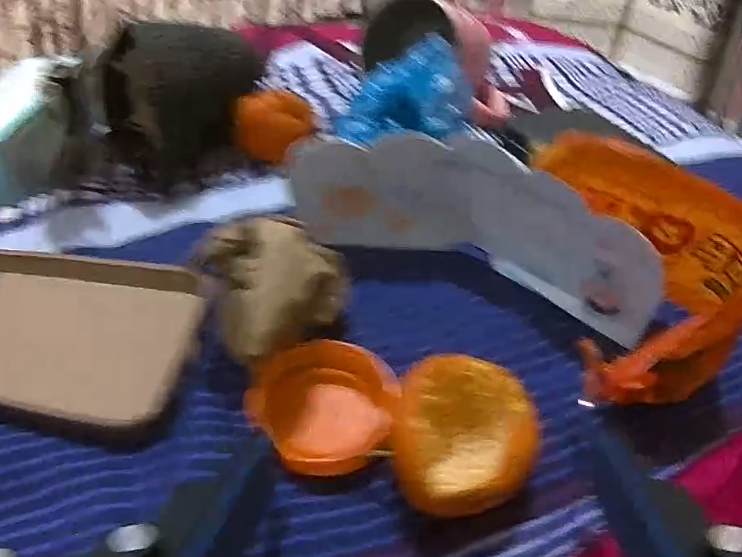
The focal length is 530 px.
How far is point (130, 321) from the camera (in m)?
0.169
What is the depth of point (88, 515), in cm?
11.4
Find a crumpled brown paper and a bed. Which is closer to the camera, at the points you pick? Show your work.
Crumpled brown paper: pixel (279, 288), depth ≈ 13.9 cm
Bed: pixel (8, 509), depth ≈ 10.7 cm
Comparison: 10.7 < 13.9
Closer to the camera: bed
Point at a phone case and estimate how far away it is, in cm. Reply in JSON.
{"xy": [41, 339], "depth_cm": 15.5}
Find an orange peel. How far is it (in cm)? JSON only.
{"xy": [423, 432], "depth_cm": 12.6}
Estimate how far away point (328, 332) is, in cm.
17.5
